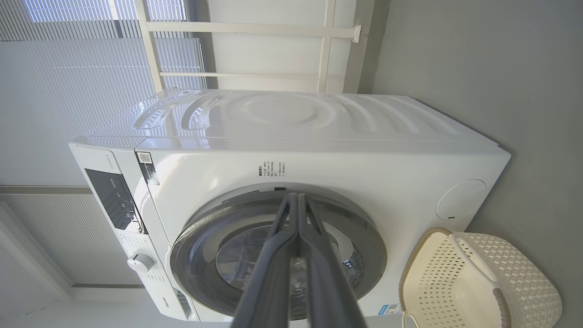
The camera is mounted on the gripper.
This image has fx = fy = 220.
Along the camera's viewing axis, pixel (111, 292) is 72.2 inches out.
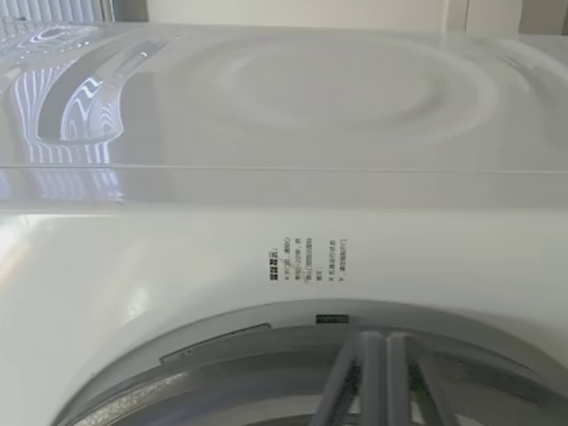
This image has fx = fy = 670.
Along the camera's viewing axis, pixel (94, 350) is 16.7 inches out.
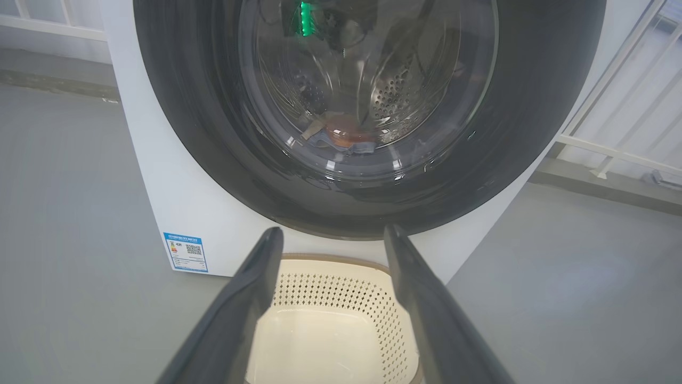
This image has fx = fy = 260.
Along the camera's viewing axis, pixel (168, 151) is 13.9 inches out.
